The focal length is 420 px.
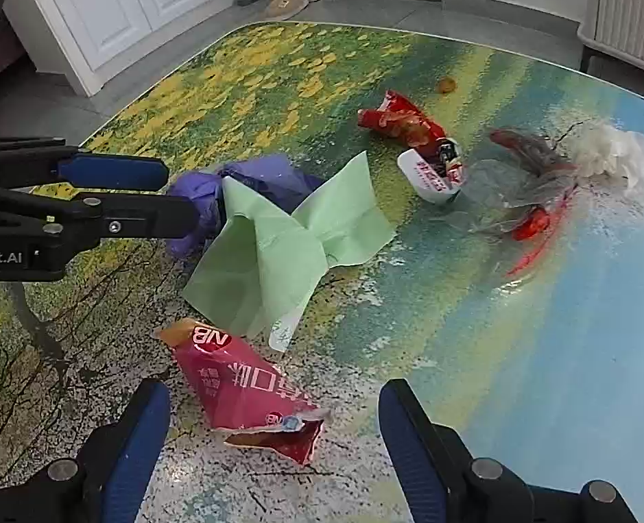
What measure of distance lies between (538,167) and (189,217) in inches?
7.13

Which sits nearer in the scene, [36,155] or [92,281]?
[36,155]

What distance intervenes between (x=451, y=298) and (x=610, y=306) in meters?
0.079

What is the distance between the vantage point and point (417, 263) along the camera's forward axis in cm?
19.6

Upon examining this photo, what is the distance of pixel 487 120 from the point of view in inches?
10.00

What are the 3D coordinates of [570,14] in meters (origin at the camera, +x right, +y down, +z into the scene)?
(0.947, -0.912, 1.161)

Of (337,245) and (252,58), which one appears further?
(252,58)

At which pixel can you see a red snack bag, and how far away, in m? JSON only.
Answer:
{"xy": [398, 120], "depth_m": 0.233}

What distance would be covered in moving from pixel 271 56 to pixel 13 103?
2.620m

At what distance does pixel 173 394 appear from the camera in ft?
0.575

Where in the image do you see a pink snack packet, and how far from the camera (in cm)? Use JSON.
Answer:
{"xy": [247, 385], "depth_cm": 14.1}

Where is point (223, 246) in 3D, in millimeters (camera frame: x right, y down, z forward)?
(-43, -7, 184)

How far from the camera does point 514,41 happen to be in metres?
1.258

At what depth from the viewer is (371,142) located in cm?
25.7

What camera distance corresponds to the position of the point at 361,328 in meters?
0.181

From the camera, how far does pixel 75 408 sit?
17.7 centimetres

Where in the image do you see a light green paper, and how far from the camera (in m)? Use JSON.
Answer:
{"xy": [281, 248], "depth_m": 0.167}

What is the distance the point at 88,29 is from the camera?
143.0cm

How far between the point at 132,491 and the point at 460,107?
0.924 feet
